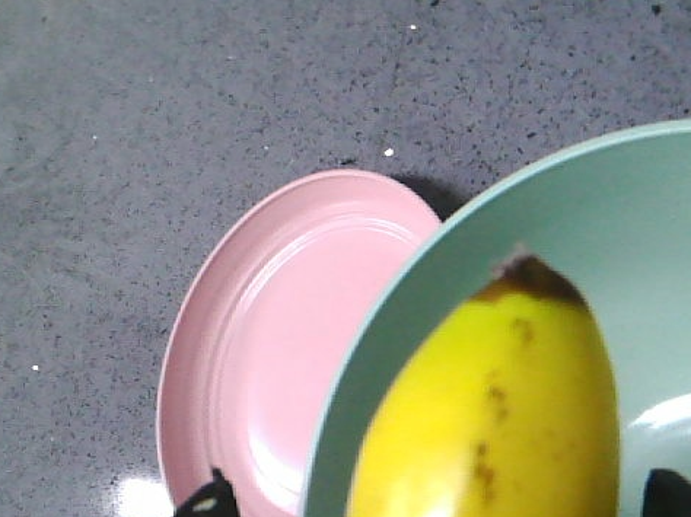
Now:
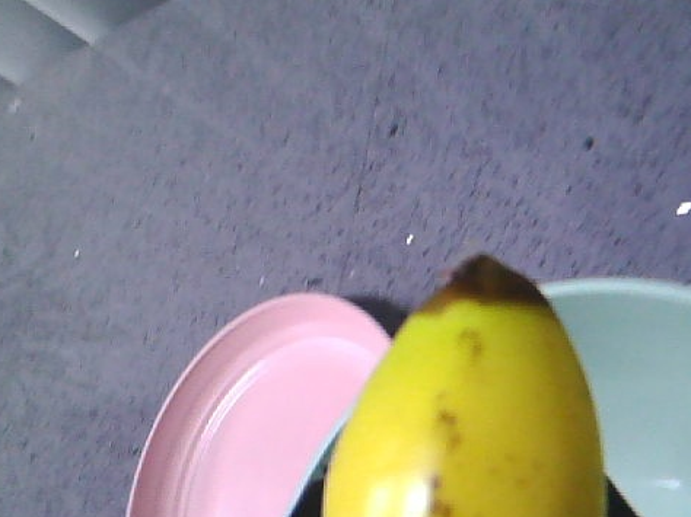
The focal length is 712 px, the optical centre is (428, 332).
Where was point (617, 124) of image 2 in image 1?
out of view
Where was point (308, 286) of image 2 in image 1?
[342, 165]
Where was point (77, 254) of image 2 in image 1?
[96, 139]
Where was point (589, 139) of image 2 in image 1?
[655, 6]
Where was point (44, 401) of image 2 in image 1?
[66, 285]
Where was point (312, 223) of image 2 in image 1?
[347, 100]
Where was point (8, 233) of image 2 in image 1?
[21, 119]
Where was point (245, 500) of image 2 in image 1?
[279, 377]
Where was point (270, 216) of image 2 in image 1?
[302, 94]
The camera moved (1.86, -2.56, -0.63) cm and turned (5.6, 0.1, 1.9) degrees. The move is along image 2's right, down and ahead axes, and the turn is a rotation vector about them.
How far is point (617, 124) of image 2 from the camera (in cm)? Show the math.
Same point in image 1: out of view, so can't triangulate
Depth by eye ≈ 32.4 cm
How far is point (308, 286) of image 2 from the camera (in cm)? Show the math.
Same point in image 1: (342, 165)
Lens distortion: small
Without the rotation = (342, 165) rotated by (-5.6, -0.1, -1.9) degrees = (338, 240)
Shift in y = 240 - 286 = -46 px
Pixels from centre = 240 - 332 = -92 px
Depth = (focal length · move down - pixels from centre · move ahead) / shift = (712 · (-2.56) - (-92) · (-0.63)) / (-46) = (-1822.72 - 57.96) / (-46) = -1880.68 / (-46) = 40.9 cm
